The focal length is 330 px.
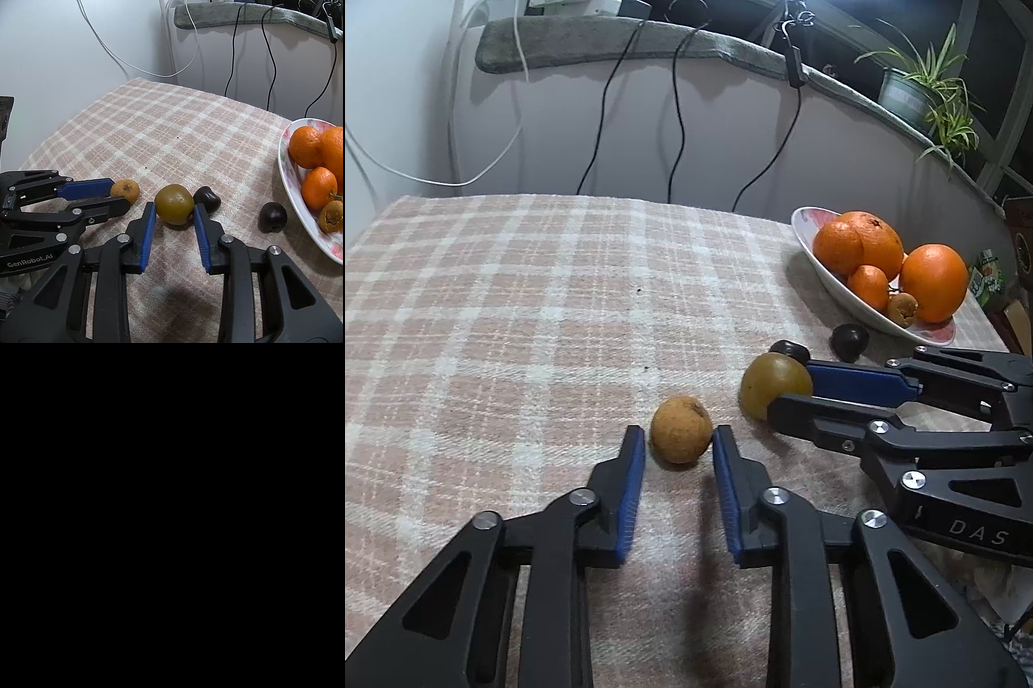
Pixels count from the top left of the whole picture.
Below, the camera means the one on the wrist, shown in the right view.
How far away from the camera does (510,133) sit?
0.325 metres

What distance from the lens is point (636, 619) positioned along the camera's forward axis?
0.261 ft

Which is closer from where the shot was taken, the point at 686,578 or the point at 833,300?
the point at 686,578

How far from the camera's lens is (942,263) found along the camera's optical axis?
0.198 m

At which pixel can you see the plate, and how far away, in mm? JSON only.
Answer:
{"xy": [838, 288], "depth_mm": 201}

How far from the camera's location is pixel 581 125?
13.64 inches

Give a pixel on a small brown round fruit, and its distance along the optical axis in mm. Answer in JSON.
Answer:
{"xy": [682, 430], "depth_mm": 115}

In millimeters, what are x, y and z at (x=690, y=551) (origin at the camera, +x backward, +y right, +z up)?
(-102, 1, -75)

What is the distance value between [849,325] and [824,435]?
113 mm

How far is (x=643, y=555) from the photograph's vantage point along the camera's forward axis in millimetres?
97

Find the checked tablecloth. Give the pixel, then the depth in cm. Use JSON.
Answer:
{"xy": [473, 329], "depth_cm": 14.1}

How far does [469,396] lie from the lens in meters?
0.118

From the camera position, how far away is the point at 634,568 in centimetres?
9.3

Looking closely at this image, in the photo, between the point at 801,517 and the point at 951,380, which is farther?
the point at 951,380

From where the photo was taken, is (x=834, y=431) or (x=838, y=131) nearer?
(x=834, y=431)

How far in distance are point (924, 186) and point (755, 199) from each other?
1.232 feet

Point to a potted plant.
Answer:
(925,101)

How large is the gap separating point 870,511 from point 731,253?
211 millimetres

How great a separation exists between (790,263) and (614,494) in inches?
9.21

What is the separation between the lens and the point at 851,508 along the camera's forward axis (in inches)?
4.95

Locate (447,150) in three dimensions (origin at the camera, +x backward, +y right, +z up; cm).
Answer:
(-30.1, -33.5, 27.6)
